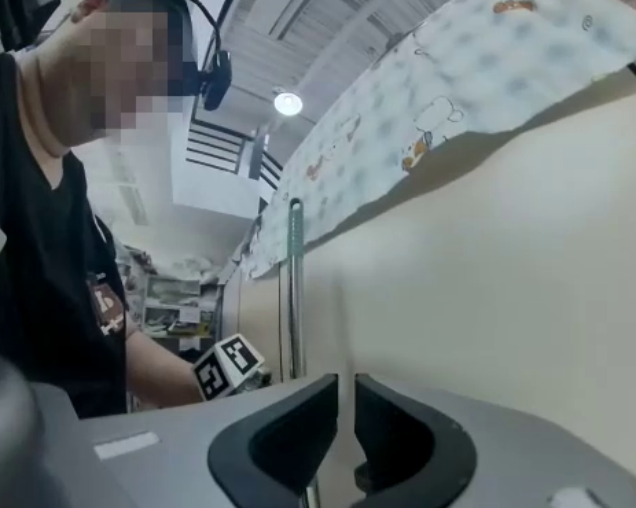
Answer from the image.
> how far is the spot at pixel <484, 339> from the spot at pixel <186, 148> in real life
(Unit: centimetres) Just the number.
298.7
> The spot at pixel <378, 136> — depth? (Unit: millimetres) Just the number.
348
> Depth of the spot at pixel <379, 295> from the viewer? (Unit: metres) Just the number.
0.314
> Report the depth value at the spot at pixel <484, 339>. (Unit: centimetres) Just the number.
16.7
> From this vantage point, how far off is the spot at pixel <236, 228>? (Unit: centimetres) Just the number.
290.6
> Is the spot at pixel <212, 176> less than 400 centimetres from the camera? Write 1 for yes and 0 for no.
1
